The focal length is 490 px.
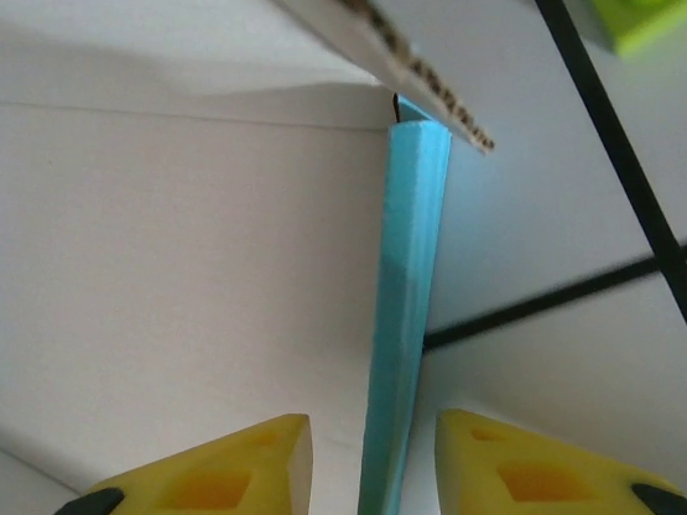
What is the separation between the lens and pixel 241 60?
0.385 feet

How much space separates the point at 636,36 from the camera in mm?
76

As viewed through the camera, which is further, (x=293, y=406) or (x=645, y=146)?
(x=293, y=406)

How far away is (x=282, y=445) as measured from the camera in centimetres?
7.7

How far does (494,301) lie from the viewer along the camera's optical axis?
3.80 inches

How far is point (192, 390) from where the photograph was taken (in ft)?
0.458

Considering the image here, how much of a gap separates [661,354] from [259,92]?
0.100 m

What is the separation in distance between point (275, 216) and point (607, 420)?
0.083 m

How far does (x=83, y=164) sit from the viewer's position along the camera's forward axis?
149 millimetres

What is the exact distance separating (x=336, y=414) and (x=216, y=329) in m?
0.040

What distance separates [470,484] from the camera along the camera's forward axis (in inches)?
2.54

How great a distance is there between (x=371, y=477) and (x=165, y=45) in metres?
0.116

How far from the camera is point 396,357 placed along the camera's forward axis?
90 mm

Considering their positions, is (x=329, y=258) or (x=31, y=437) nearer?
(x=329, y=258)

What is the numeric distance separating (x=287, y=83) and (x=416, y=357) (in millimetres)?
67

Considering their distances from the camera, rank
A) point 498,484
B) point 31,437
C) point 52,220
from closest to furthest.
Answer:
point 498,484 → point 52,220 → point 31,437

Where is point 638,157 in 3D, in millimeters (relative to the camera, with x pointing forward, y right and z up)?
(82, 51, 17)

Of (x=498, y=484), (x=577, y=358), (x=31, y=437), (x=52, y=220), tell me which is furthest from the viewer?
(x=31, y=437)

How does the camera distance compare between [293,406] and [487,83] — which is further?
[293,406]

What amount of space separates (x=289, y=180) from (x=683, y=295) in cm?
8.3

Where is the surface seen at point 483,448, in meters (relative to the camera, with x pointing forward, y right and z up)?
(0.073, 0.021, -0.029)

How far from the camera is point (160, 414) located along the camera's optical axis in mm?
147

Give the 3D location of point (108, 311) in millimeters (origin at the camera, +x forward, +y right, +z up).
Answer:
(153, -72, -17)
